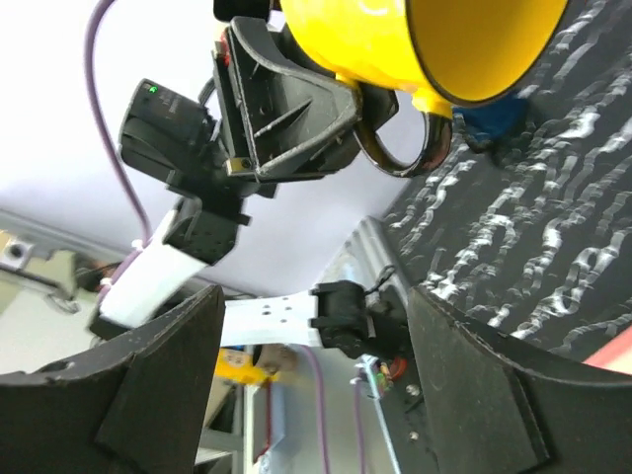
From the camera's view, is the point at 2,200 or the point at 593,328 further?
the point at 2,200

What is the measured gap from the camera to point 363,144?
187mm

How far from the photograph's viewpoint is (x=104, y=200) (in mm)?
709

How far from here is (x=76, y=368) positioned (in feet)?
0.229

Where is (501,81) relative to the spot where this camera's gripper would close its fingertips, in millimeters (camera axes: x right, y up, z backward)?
(73, 82, -2)

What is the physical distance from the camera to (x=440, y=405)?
10.5 cm

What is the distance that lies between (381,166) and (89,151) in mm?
645

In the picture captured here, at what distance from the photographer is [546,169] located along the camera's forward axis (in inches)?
18.13

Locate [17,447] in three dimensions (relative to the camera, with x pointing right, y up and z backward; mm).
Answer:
(-40, -27, -51)

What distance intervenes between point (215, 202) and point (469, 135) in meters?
0.386

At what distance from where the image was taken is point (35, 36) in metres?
0.547

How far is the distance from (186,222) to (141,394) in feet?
0.971

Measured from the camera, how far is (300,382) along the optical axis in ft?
2.552

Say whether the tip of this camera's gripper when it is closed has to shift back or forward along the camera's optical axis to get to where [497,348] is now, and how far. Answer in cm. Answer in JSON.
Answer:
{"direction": "back", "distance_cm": 6.6}

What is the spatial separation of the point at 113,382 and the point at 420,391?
48.7cm

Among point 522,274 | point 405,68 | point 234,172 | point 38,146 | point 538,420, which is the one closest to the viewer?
point 538,420

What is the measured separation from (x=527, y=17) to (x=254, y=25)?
0.512ft

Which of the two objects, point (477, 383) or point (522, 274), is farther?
point (522, 274)

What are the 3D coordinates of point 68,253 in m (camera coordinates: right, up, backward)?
(-0.482, -0.023, -0.734)

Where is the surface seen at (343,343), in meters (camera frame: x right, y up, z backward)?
(0.030, -0.132, -0.499)

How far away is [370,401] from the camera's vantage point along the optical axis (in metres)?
0.578

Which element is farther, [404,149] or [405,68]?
[404,149]

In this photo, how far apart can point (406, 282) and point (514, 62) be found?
489 mm

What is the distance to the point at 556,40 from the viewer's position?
0.524 meters

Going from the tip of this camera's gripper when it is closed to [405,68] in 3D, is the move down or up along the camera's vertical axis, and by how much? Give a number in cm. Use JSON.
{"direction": "up", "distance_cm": 7.7}

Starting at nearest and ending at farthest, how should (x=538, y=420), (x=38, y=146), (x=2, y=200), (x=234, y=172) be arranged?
(x=538, y=420) → (x=234, y=172) → (x=38, y=146) → (x=2, y=200)

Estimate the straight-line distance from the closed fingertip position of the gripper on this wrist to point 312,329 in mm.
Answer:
355
